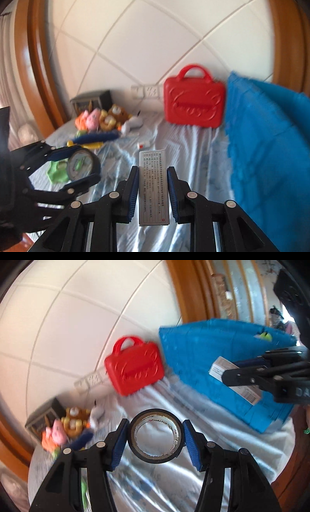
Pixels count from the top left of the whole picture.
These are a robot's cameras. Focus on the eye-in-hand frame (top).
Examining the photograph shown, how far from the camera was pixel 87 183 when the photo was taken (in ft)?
0.44

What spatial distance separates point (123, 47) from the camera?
0.61 metres

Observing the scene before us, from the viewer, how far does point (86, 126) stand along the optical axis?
0.66 metres

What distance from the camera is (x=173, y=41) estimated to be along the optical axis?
560mm

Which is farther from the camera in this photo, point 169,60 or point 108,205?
point 169,60

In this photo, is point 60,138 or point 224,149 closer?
point 224,149

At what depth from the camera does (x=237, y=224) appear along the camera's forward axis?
42 mm

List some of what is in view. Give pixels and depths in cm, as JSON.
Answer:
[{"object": "small white box", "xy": [154, 187], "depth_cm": 10.1}, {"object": "tape", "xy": [83, 166], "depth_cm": 16.5}]

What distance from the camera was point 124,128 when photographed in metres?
0.62

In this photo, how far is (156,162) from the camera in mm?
116

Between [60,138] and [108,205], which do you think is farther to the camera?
[60,138]

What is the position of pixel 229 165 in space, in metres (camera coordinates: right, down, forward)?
(0.279, 0.139, 0.409)

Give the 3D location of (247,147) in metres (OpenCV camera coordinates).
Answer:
(0.185, 0.038, 0.209)

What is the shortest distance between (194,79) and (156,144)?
331mm

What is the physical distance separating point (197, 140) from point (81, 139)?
1.829 feet

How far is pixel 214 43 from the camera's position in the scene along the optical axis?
521 mm

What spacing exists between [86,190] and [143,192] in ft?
0.27

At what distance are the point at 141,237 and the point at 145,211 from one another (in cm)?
26.0
